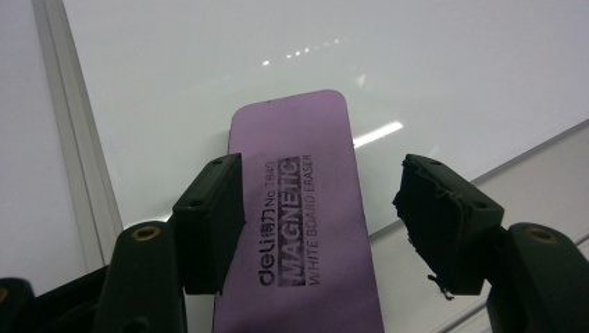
Prompt: The purple eraser @ (299, 214) closer than 17 centimetres to the lens? Answer in JSON.
Response: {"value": true}

Prompt: If I'm looking through this camera, how far away is the surface at (127, 33)? (in cm) Answer in JSON.
Response: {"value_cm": 19.3}

Prompt: If you stretched a string from the surface at (418, 131) straight to the purple eraser @ (299, 214), how long would it be? (in cm) Answer in JSON.
Response: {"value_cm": 10.4}

